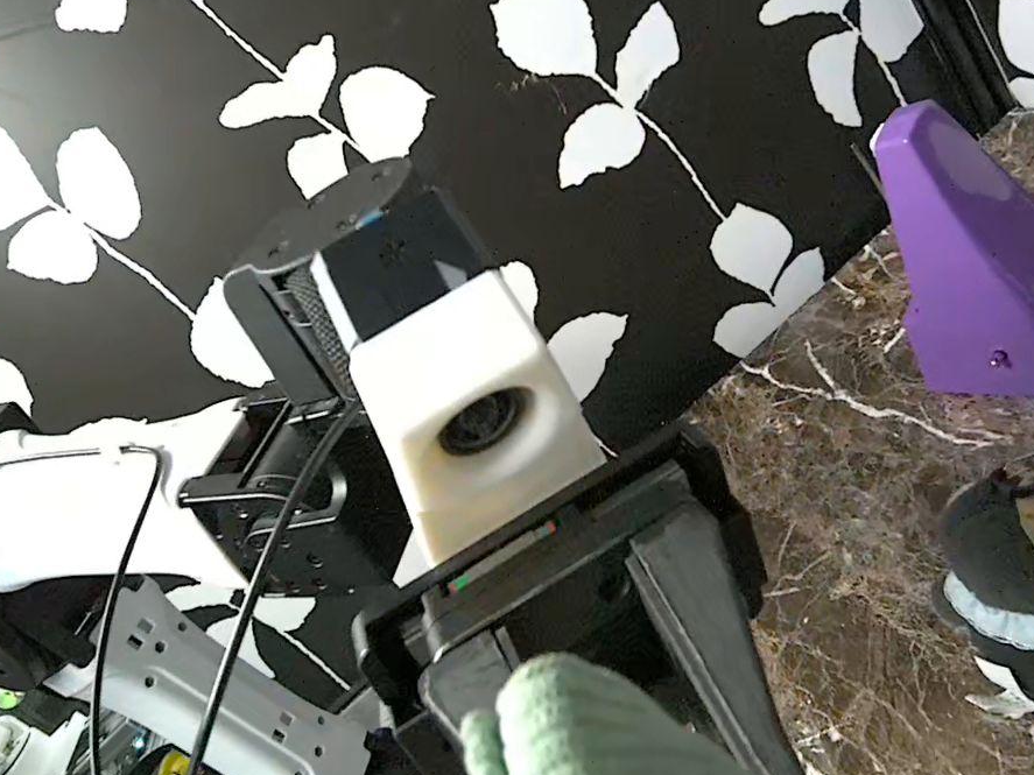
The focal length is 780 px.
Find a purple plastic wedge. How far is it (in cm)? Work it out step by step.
Location: (1013, 300)
Edge pixels: (982, 148), (1025, 395)
Apparent span = √((1025 - 982)² + (395 - 148)²) = 251 px
True span ≈ 16.0 cm
Distance = focal length × true span / apparent span = 780 × 16.0 / 251 = 49.7 cm
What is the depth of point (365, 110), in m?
0.703
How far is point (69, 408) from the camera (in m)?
0.744
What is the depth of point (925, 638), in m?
0.481
